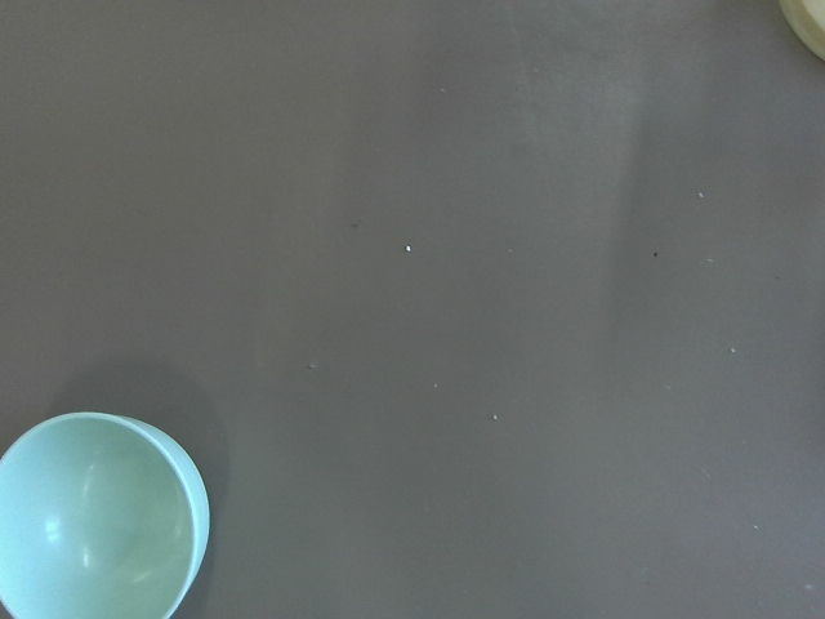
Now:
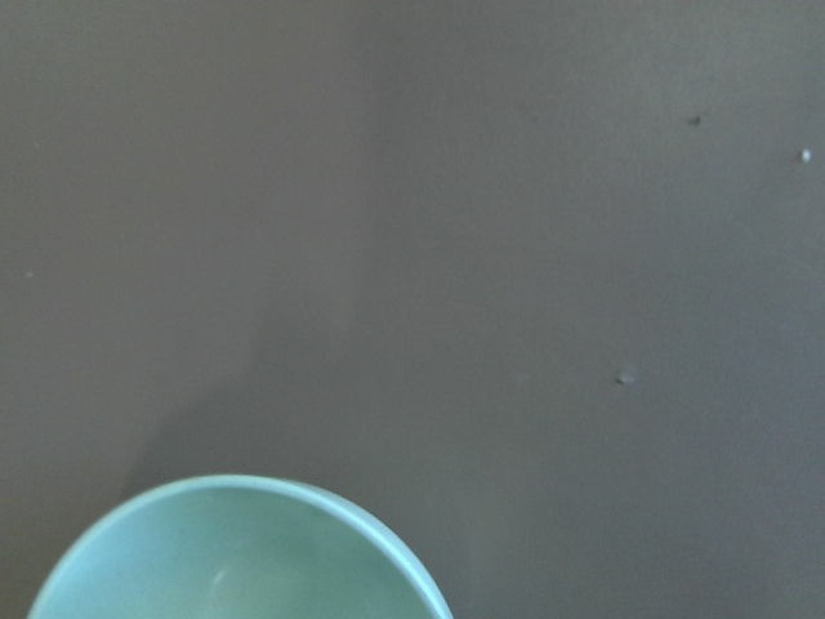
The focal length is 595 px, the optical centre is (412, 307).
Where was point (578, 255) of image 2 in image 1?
[275, 270]
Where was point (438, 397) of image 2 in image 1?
[196, 353]
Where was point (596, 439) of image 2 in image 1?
[281, 376]
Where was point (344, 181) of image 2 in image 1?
[143, 222]
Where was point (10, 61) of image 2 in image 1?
out of view
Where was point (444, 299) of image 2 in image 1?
[200, 296]
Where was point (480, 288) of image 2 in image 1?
[220, 289]
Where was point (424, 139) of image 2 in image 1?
[190, 197]
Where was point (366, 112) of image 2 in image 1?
[156, 179]
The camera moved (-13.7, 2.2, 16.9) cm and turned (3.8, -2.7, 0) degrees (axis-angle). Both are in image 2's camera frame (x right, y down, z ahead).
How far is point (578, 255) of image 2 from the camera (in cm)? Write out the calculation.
In image 1: (275, 270)
Lens distortion: small
With the camera's turn undone = (275, 270) rotated by (-3.8, 2.7, 0) degrees = (304, 310)
Parallax in x = 304 − 578 = -274 px
Pixels from centre = 304 − 412 = -108 px
Depth = (focal length × move right − pixels from centre × move ahead) / parallax = (595 × (-13.7) − (-108) × 16.9) / (-274) = (-8151.5 − (-1825.2)) / (-274) = -6326.3 / (-274) = 23.1 cm
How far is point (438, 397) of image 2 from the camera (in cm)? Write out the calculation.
In image 1: (196, 353)
Lens distortion: small
With the camera's turn undone = (196, 353) rotated by (-3.8, 2.7, 0) degrees = (226, 392)
Parallax in x = 226 − 438 = -212 px
Pixels from centre = 226 − 412 = -186 px
Depth = (focal length × move right − pixels from centre × move ahead) / parallax = (595 × (-13.7) − (-186) × 16.9) / (-212) = (-8151.5 − (-3143.4)) / (-212) = -5008.1 / (-212) = 23.6 cm
